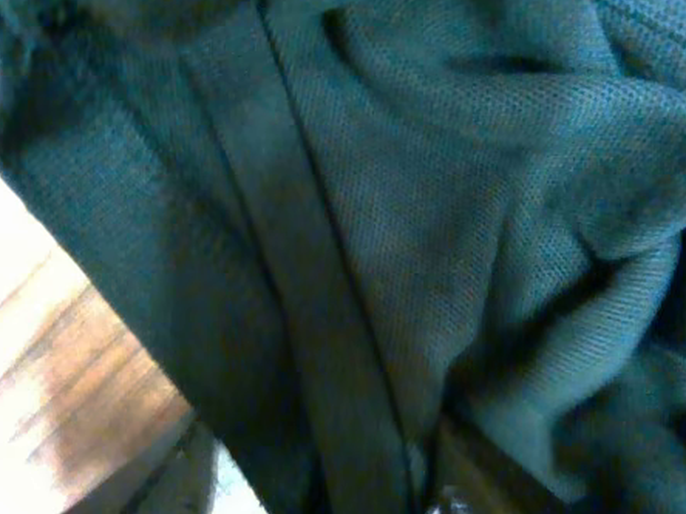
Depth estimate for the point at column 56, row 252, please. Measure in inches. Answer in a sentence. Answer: The distance between the lens and the point at column 56, row 252 is 3 inches.
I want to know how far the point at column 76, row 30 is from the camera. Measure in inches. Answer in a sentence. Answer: The distance from the camera to the point at column 76, row 30 comes out to 3 inches.
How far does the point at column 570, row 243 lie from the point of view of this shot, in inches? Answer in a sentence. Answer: The z-distance from the camera to the point at column 570, row 243 is 3 inches.
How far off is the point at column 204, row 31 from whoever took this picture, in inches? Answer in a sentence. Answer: The camera sees the point at column 204, row 31 at a depth of 3 inches.
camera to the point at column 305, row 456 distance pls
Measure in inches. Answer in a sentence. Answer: Measured from the camera, the point at column 305, row 456 is 3 inches away.
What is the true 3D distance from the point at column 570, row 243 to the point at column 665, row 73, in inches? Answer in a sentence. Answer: Measured point to point, the point at column 570, row 243 and the point at column 665, row 73 are 1 inch apart.
